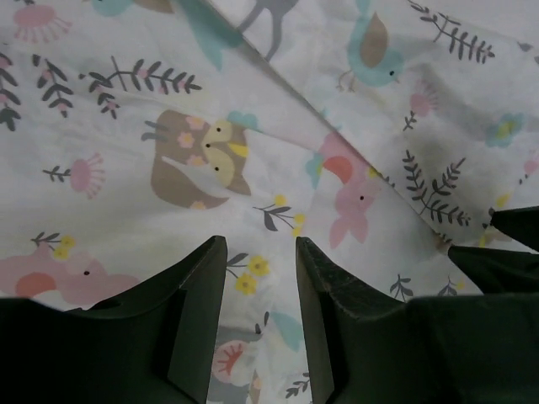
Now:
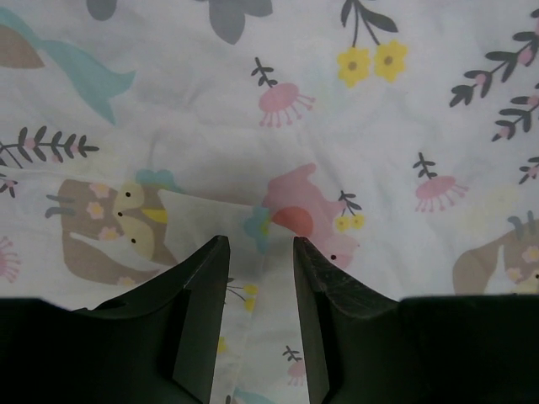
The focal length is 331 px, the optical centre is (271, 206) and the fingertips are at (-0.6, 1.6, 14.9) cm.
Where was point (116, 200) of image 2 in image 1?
[207, 133]
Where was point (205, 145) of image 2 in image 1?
[289, 98]
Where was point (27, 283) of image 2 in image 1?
[107, 200]
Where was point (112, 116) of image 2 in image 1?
[220, 63]
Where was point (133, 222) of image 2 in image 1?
[218, 153]
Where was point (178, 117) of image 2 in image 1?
[273, 73]
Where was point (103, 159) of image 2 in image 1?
[203, 97]
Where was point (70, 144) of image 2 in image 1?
[178, 80]
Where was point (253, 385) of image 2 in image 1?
[283, 306]
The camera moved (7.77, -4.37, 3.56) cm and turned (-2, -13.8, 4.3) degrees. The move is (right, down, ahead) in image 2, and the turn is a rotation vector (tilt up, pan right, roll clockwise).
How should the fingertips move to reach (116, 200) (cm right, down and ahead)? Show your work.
Same point in image 1: (207, 133)
Lens distortion: small
Without the rotation = (207, 133) rotated by (2, 13.8, -4.3) degrees = (282, 124)
Parallax in x = 282 − 116 = 166 px
Pixels from centre = 282 − 271 = 11 px
Depth = (focal length × move right − pixels from centre × move ahead) / parallax = (331 × 7.77 − 11 × 3.56) / 166 = (2571.87 − 39.16) / 166 = 2532.71 / 166 = 15.3 cm
Right of the camera = (x − centre x) × depth / focal length = (116 − 271) × 15.3 / 331 = -7.2 cm
Down from the camera = (y − centre y) × depth / focal length = (200 − 206) × 15.3 / 331 = -0.3 cm
From the fingertips = (right, down, depth) − fingertips = (-7.2, -0.3, 15.3) − (-0.6, 1.6, 14.9) = (-6.6, -1.9, 0.4) cm
Between the fingers? no
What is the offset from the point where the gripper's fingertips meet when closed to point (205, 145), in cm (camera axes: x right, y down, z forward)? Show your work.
Same point in image 1: (289, 98)
Lens distortion: small
Without the rotation = (289, 98) rotated by (2, 13.8, -4.3) degrees = (363, 76)
Parallax in x = 363 − 205 = 158 px
Pixels from centre = 363 − 271 = 92 px
Depth = (focal length × move right − pixels from centre × move ahead) / parallax = (331 × 7.77 − 92 × 3.56) / 158 = (2571.87 − 327.52) / 158 = 2244.35 / 158 = 14.2 cm
Right of the camera = (x − centre x) × depth / focal length = (205 − 271) × 14.2 / 331 = -2.8 cm
Down from the camera = (y − centre y) × depth / focal length = (145 − 206) × 14.2 / 331 = -2.6 cm
From the fingertips = (right, down, depth) − fingertips = (-2.8, -2.6, 14.2) − (-0.6, 1.6, 14.9) = (-2.2, -4.2, -0.7) cm
Between the fingers? no
